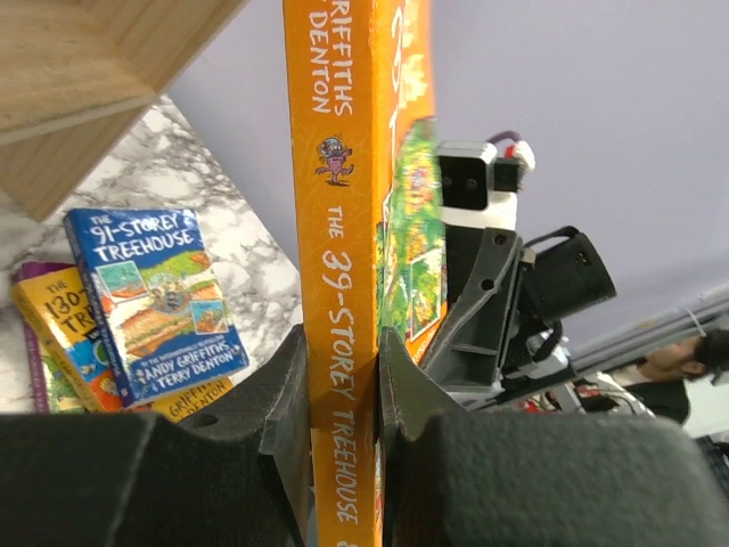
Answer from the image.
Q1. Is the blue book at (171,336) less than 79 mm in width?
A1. no

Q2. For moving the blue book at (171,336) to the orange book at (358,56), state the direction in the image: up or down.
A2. up

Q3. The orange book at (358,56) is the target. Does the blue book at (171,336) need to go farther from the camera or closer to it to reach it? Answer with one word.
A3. closer

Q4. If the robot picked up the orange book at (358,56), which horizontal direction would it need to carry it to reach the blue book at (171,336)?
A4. left

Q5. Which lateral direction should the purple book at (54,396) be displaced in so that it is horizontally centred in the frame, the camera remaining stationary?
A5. right

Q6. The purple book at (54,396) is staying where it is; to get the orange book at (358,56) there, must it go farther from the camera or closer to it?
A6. farther

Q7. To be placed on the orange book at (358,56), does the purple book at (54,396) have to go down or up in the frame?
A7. up

